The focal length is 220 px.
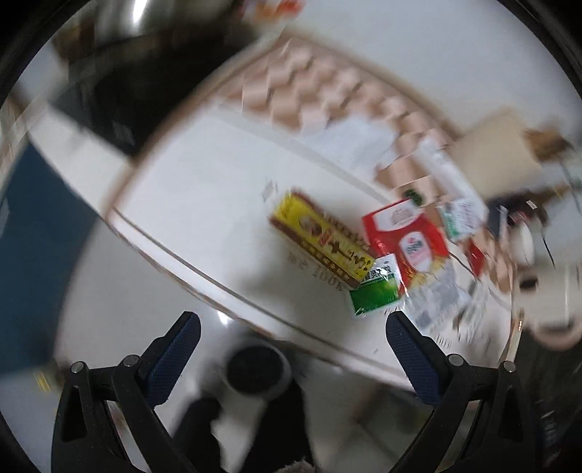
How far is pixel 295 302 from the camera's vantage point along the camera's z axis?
0.27m

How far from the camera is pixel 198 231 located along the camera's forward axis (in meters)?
0.26

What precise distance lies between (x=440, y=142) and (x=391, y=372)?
49.5cm

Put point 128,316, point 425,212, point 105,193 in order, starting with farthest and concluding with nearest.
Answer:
point 128,316 > point 425,212 > point 105,193

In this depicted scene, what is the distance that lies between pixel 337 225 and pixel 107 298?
1215 millimetres

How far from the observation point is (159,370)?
67 millimetres

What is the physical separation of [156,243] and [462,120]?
689 mm

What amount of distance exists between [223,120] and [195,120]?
4.7cm

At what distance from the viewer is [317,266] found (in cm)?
28.1

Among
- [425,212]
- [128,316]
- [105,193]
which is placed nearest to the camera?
[105,193]

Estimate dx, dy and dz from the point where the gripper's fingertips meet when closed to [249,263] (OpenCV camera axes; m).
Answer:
(-0.053, -0.015, 0.138)

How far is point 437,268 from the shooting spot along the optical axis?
12.42 inches

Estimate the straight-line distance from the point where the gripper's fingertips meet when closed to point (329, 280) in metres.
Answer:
0.16

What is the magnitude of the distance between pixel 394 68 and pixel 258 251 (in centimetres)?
51.6

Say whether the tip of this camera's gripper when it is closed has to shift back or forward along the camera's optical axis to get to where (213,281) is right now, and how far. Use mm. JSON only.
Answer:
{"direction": "forward", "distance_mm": 126}

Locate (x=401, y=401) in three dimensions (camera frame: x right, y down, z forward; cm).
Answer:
(55.6, 79.2, 84.3)

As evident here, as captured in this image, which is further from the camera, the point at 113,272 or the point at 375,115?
the point at 113,272

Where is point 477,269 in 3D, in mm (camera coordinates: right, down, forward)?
(374, 45, 337)

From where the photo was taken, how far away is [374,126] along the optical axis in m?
0.36

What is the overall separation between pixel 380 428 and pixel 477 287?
100.5 cm

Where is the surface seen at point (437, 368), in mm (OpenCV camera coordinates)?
(54, 45, 62)

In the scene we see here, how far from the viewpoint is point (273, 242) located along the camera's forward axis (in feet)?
0.91

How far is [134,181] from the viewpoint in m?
0.26

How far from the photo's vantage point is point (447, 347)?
291 mm

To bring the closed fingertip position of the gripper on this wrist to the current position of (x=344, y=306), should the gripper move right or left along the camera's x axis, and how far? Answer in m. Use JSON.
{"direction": "right", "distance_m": 0.067}

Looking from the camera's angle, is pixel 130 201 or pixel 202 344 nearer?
pixel 130 201
